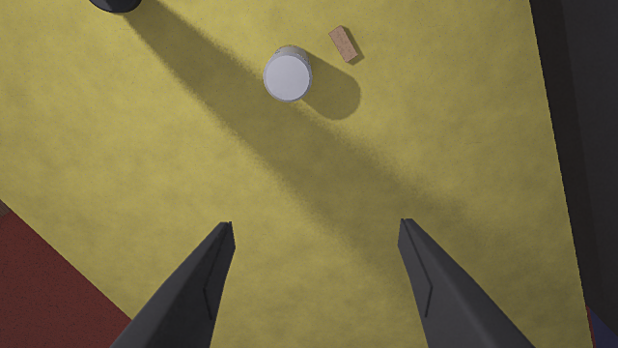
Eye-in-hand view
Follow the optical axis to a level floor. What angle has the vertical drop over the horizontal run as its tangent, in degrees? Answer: 64
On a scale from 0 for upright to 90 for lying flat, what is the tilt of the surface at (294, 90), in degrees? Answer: 90
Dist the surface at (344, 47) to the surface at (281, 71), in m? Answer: 0.139
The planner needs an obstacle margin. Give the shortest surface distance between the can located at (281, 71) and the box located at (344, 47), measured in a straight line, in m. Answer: 0.046
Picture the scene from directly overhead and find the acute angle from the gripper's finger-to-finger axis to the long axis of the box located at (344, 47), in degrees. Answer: 58
